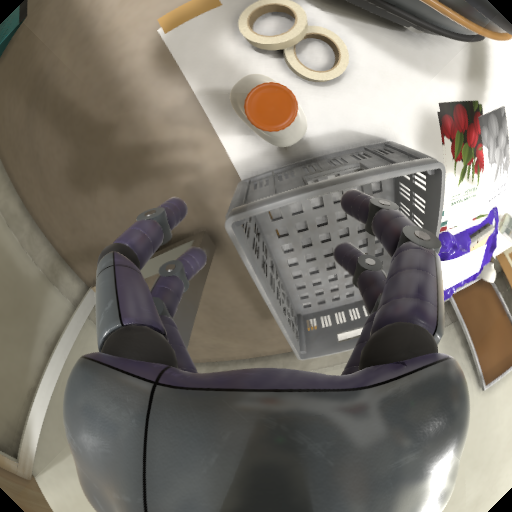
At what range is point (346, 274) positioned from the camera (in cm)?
55.3

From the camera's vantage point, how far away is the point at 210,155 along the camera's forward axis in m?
0.373

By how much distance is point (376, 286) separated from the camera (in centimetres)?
11.2

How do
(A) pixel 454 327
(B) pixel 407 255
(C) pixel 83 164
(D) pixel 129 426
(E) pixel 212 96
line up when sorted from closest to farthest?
(D) pixel 129 426, (B) pixel 407 255, (E) pixel 212 96, (C) pixel 83 164, (A) pixel 454 327

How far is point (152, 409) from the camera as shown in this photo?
2.5 cm

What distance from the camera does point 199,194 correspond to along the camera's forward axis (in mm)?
427

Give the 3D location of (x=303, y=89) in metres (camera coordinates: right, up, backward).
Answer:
(0.085, 0.298, -0.282)

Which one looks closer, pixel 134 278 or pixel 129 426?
pixel 129 426

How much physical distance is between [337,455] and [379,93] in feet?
1.558

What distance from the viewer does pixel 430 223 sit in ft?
0.884

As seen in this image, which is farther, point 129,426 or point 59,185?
point 59,185

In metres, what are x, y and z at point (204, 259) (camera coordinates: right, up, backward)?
(-0.041, -0.003, -0.164)

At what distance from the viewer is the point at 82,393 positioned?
0.075 feet

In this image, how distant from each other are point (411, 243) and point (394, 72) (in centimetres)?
43.6

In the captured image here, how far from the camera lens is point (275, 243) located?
19.04 inches

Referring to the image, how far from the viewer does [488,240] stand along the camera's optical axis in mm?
391

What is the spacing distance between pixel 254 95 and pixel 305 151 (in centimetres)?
27.8

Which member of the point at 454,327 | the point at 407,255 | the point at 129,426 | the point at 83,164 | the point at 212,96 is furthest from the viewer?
the point at 454,327

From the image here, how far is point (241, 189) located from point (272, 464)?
359mm

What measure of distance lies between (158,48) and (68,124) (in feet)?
0.978

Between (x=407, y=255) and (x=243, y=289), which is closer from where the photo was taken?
(x=407, y=255)

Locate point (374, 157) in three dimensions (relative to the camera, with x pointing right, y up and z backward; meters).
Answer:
(0.197, 0.164, -0.280)

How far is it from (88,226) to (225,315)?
0.544m
